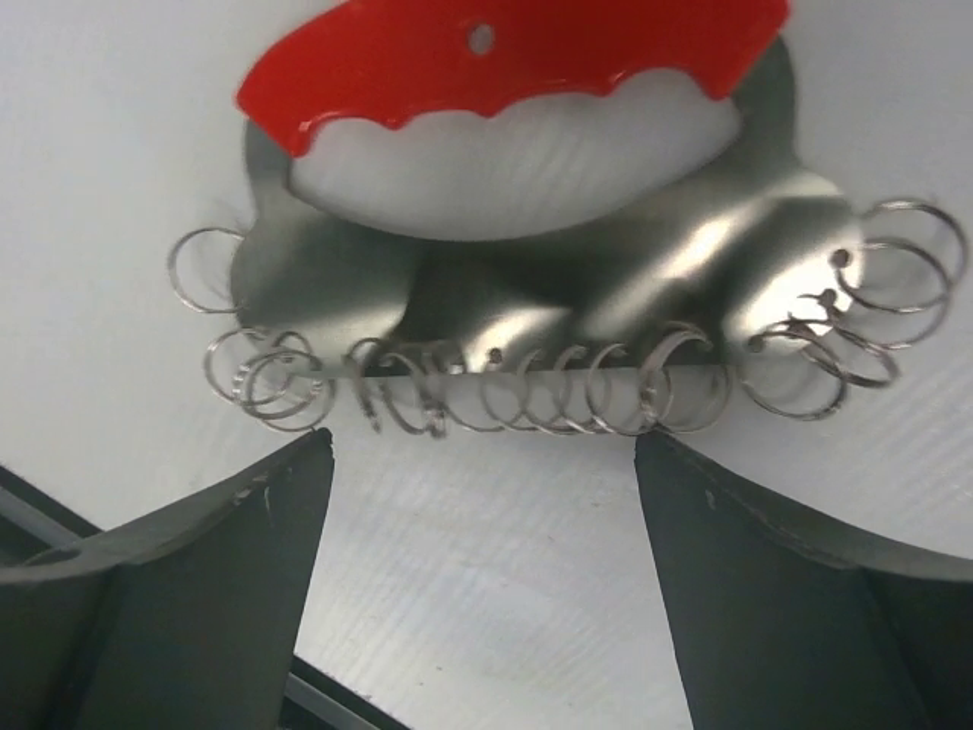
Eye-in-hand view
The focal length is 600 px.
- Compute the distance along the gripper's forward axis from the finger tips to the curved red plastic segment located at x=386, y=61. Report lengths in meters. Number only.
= 0.052
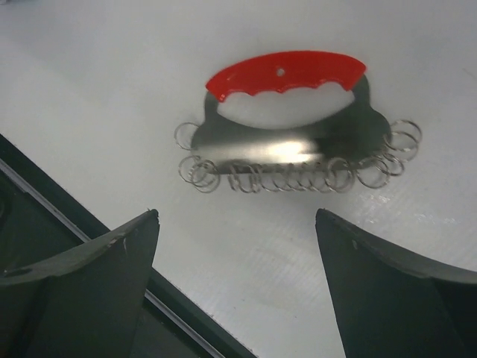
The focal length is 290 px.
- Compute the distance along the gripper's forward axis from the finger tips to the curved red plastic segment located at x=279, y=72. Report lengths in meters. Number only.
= 0.120
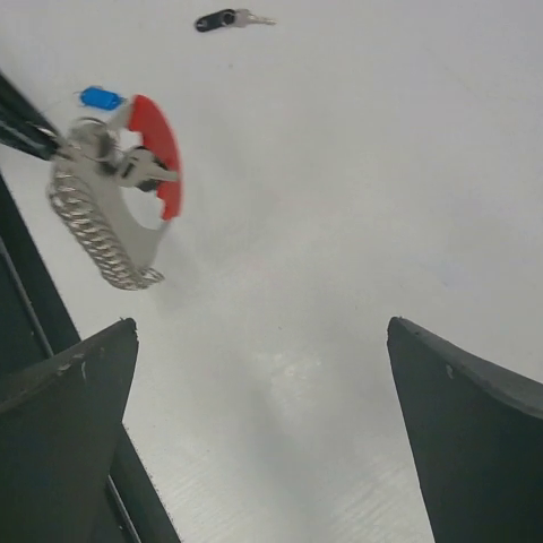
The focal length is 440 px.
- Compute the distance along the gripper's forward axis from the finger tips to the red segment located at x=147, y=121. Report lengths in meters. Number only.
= 0.143
